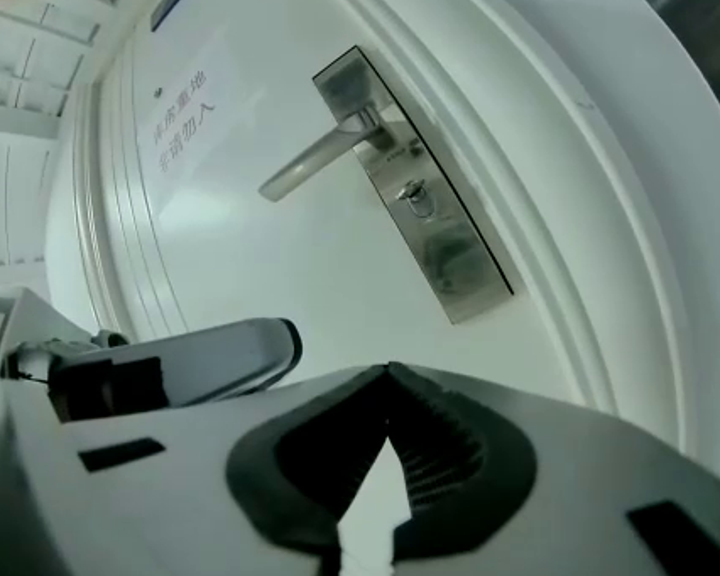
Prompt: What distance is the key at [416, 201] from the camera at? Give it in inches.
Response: 9.2 inches

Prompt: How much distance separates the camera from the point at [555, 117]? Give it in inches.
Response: 5.3 inches

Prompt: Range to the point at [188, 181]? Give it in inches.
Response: 14.9 inches

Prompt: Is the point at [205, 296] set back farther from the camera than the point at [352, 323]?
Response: yes

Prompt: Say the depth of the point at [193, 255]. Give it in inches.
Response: 15.8 inches

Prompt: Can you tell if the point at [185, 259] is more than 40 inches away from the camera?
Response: no

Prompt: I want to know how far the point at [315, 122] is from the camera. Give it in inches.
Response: 10.5 inches

